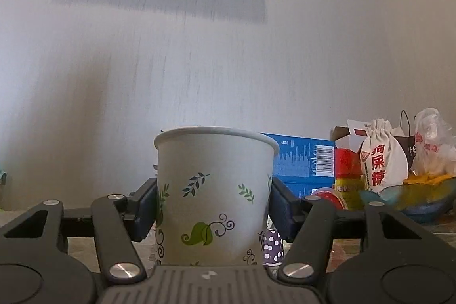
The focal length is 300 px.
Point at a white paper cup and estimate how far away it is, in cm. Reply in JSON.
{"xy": [213, 172], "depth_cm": 10.8}
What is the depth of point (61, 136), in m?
0.81
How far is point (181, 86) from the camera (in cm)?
92.0
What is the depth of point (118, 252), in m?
0.06
